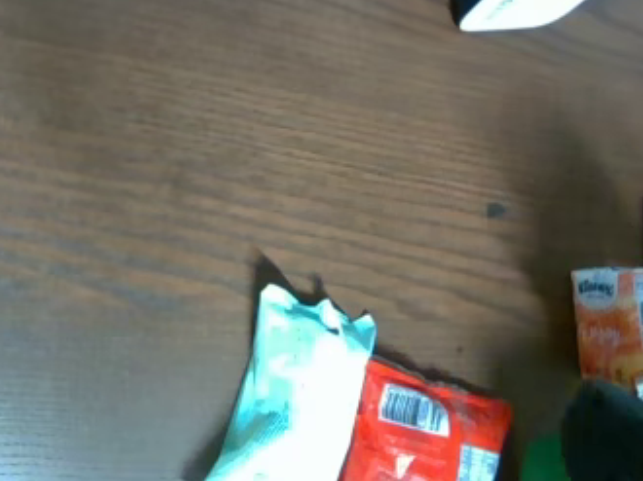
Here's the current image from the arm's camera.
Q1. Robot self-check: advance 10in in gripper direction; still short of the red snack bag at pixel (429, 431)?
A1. Nope

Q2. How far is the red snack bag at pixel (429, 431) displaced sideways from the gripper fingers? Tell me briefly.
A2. Taken left-right from the claw, the red snack bag at pixel (429, 431) is located 99mm right.

